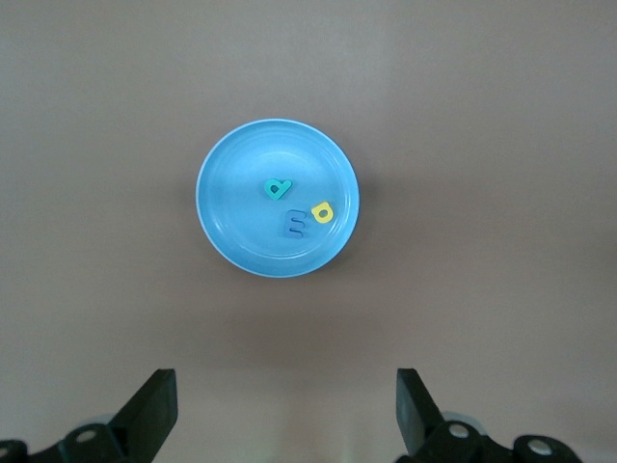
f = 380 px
**Give your best guess for how wide the blue plate is.**
Around 195 millimeters

**Where along the depth axis is the blue plate, counting from the camera?**
Around 468 millimeters

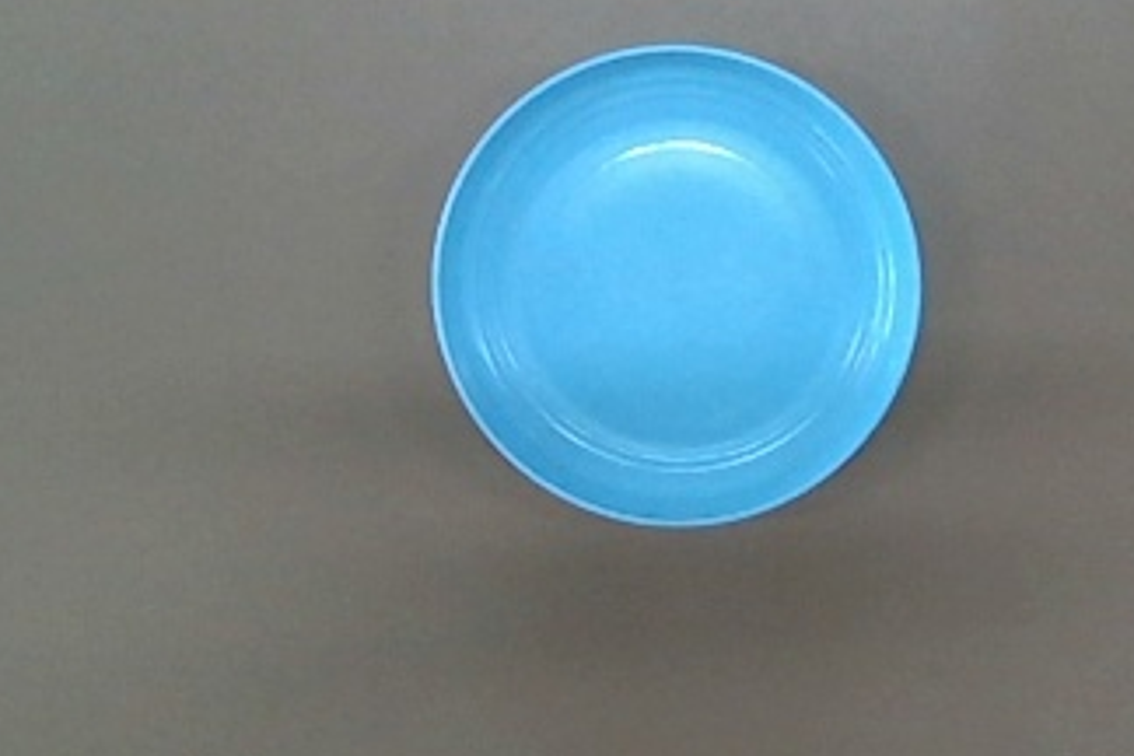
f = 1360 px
**Where along the depth axis is the blue plate, counting from the camera?**
Around 569 millimeters

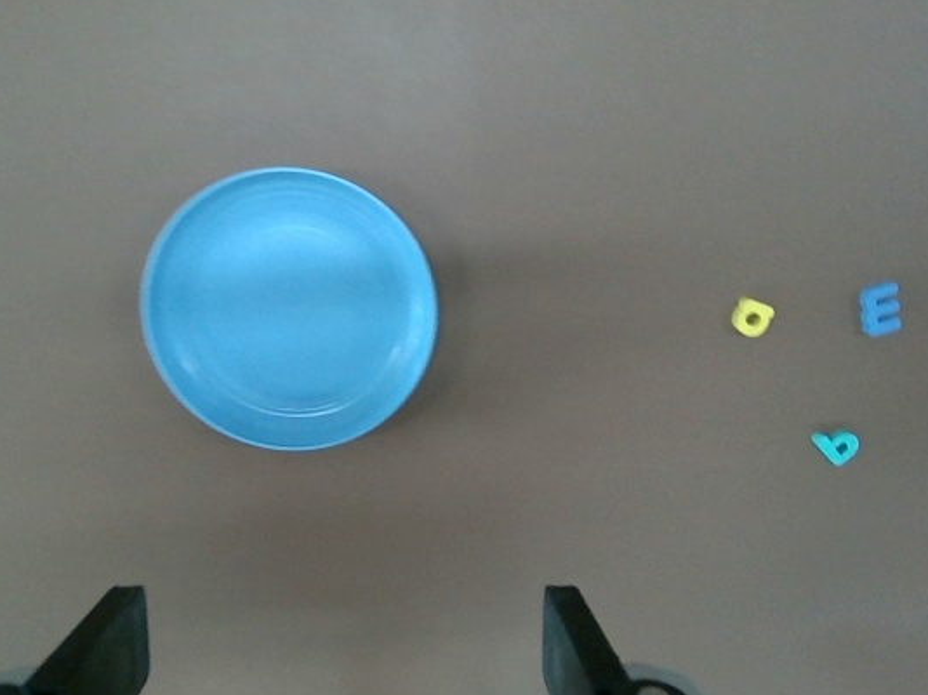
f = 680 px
**Where along the depth axis is the blue plate, counting from the camera?**
Around 475 millimeters

